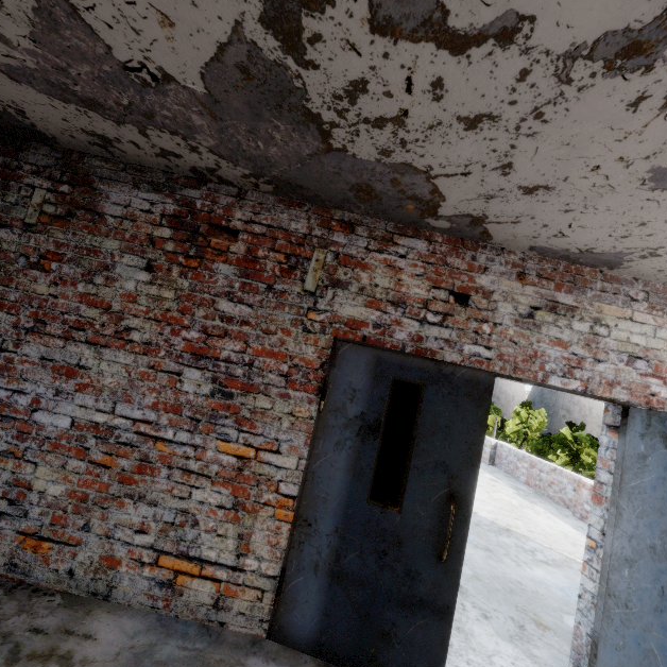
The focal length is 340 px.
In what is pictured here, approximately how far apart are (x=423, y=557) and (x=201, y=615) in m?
1.62

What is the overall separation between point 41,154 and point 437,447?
3.82 metres

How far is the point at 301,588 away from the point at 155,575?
105 centimetres

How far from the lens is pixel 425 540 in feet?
7.69

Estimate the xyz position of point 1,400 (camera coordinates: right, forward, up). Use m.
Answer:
(-2.47, 2.53, -0.50)

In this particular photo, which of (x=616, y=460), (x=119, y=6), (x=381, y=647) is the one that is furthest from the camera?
(x=616, y=460)

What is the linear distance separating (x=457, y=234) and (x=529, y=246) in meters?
0.55

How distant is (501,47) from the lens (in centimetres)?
122

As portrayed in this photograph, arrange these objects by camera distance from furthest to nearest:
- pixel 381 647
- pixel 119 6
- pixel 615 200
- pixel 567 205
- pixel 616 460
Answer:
pixel 616 460
pixel 381 647
pixel 567 205
pixel 615 200
pixel 119 6

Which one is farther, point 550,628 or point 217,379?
point 550,628

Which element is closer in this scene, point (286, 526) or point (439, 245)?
point (286, 526)

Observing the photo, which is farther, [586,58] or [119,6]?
[119,6]

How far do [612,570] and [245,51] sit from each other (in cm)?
392

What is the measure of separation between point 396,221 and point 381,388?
1.32 m

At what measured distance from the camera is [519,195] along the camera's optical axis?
2038 millimetres

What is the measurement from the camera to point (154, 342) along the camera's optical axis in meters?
2.60

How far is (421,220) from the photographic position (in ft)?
8.54

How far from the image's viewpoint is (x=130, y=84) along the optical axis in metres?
1.84

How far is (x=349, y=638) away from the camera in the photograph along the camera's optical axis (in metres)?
2.33

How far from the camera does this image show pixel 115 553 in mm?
2440

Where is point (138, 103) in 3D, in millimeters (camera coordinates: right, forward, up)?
(-1140, 1979, 1346)

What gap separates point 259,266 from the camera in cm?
267

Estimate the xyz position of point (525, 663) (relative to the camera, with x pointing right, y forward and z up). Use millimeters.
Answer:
(1540, 2745, -2648)
